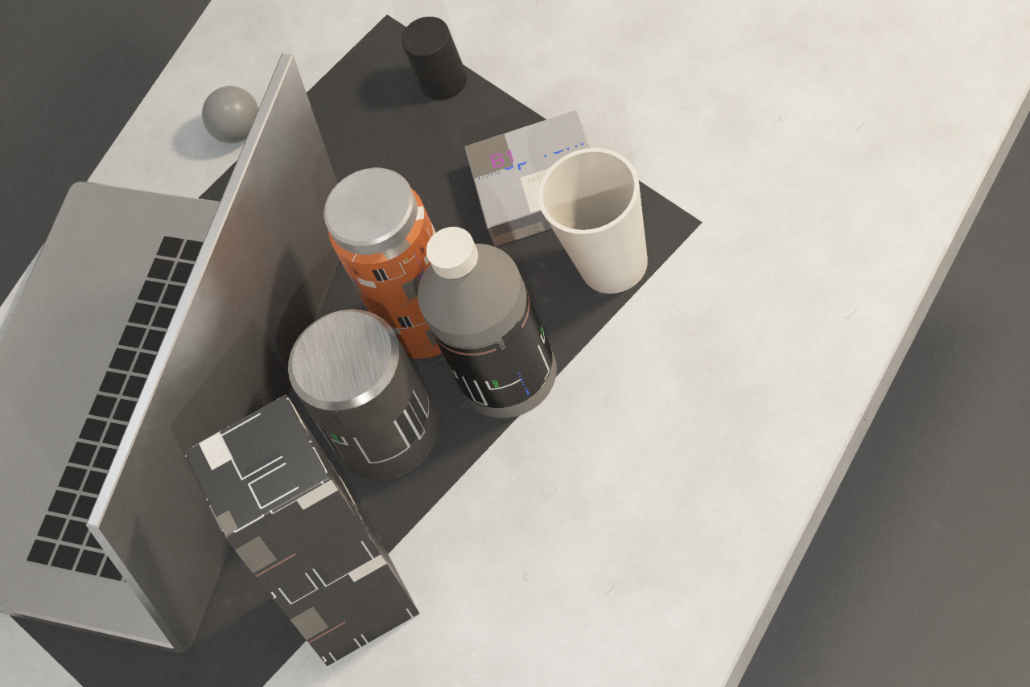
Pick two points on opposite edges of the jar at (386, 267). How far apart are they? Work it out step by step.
Actual size ~ 5.4 cm
Endpoints: (354, 284), (426, 248)
Apparent size = sqrt((426 - 354)**2 + (284 - 248)**2) = 80 px
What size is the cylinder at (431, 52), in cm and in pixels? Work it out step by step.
Actual size ~ 6.4 cm
Endpoints: (417, 19), (451, 97)
Apparent size = sqrt((451 - 417)**2 + (97 - 19)**2) = 85 px
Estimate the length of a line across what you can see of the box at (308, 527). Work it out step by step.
Actual size ~ 7.3 cm
Endpoints: (248, 566), (353, 499)
Apparent size = sqrt((353 - 248)**2 + (566 - 499)**2) = 125 px
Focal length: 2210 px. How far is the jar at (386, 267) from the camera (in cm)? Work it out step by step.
Depth = focal length * actual size / apparent size = 2210 * 5.4 / 80 = 149.2 cm
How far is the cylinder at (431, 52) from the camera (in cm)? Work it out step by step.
Depth = focal length * actual size / apparent size = 2210 * 6.4 / 85 = 166.4 cm
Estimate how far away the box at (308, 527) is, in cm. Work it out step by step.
Depth = focal length * actual size / apparent size = 2210 * 7.3 / 125 = 129.1 cm
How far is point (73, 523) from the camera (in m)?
1.512
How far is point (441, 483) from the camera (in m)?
1.480
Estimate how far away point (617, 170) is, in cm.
147.7
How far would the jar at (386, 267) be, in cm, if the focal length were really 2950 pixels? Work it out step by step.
Depth = focal length * actual size / apparent size = 2950 * 5.4 / 80 = 199.1 cm
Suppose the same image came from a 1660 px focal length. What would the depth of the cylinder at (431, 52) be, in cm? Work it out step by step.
Depth = focal length * actual size / apparent size = 1660 * 6.4 / 85 = 125.0 cm
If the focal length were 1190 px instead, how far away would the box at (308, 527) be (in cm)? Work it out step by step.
Depth = focal length * actual size / apparent size = 1190 * 7.3 / 125 = 69.5 cm
